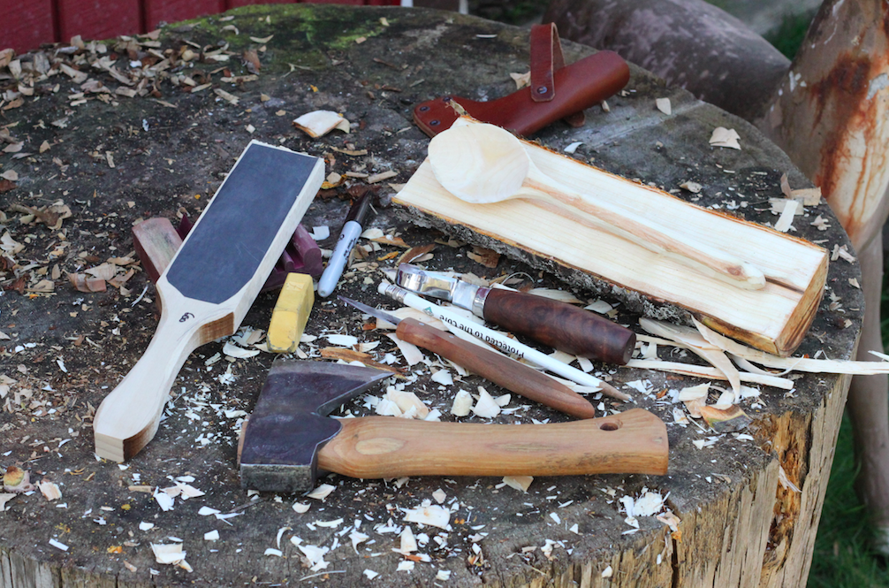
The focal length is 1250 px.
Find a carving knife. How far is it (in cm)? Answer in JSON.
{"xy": [486, 363], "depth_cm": 74.0}
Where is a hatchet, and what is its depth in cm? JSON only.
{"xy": [421, 446], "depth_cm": 67.6}
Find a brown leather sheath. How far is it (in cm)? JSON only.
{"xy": [540, 95], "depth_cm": 95.9}
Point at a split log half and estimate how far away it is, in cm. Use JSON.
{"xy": [634, 262], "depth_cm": 79.8}
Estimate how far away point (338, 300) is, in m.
0.807
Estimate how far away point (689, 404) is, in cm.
73.8
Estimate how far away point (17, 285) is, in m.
0.801
